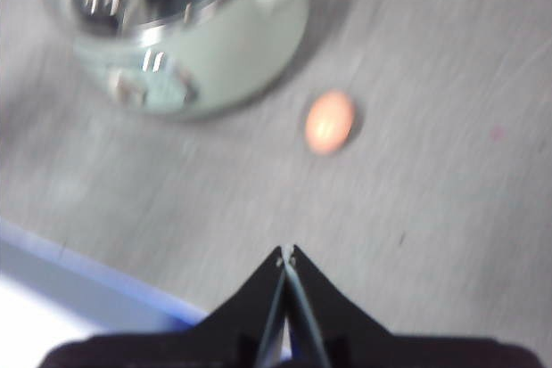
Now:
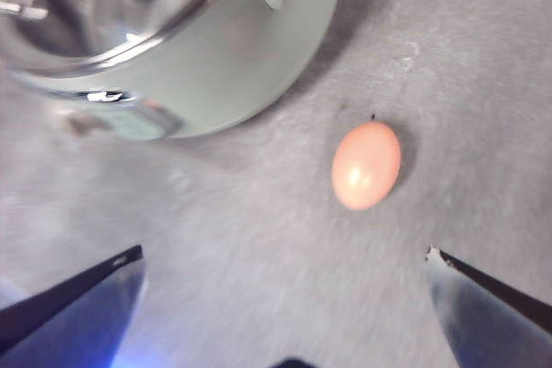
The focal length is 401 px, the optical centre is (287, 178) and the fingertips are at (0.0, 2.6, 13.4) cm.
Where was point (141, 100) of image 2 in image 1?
[177, 64]
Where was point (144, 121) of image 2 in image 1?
[173, 85]
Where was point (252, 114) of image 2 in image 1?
[249, 93]
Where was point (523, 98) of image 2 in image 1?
[429, 84]
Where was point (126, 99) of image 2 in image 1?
[167, 62]
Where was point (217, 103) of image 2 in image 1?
[229, 77]
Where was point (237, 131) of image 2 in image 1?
[235, 112]
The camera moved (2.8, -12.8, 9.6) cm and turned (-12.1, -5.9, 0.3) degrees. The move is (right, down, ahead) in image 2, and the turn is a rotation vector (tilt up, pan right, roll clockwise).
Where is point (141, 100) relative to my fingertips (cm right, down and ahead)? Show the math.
Match in image 1: (177, 64)
Lens distortion: small
Corrected for the turn = (177, 64) rotated by (12.1, 5.9, -0.3) degrees = (212, -30)
Shift in y = -30 − 100 = -130 px
Pixels from centre = -30 − 178 = -208 px
Depth = (focal length × move down − pixels from centre × move ahead) / shift = (401 × (-12.8) − (-208) × 9.6) / (-130) = (-5132.8 − (-1996.8)) / (-130) = -3136 / (-130) = 24.1 cm
Right of the camera = (x − centre x) × depth / focal length = (141 − 287) × 24.1 / 401 = -8.8 cm
Down from the camera = (y − centre y) × depth / focal length = (100 − 178) × 24.1 / 401 = -4.7 cm
Offset = (right, down, depth) − fingertips = (-8.8, -4.7, 24.1) − (0.0, 2.6, 13.4) = (-8.8, -7.3, 10.7) cm
Would closing now pinch that exact spot? no
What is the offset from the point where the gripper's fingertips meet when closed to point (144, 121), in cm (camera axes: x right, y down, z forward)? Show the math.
Match in image 1: (173, 85)
Lens distortion: small
Corrected for the turn = (173, 85) rotated by (12.1, 5.9, -0.3) degrees = (209, -6)
Shift in y = -6 − 121 = -127 px
Pixels from centre = -6 − 178 = -184 px
Depth = (focal length × move down − pixels from centre × move ahead) / shift = (401 × (-12.8) − (-184) × 9.6) / (-127) = (-5132.8 − (-1766.4)) / (-127) = -3366.4 / (-127) = 26.5 cm
Right of the camera = (x − centre x) × depth / focal length = (144 − 287) × 26.5 / 401 = -9.5 cm
Down from the camera = (y − centre y) × depth / focal length = (121 − 178) × 26.5 / 401 = -3.8 cm
Offset = (right, down, depth) − fingertips = (-9.5, -3.8, 26.5) − (0.0, 2.6, 13.4) = (-9.5, -6.4, 13.1) cm
Would closing now pinch that exact spot? no
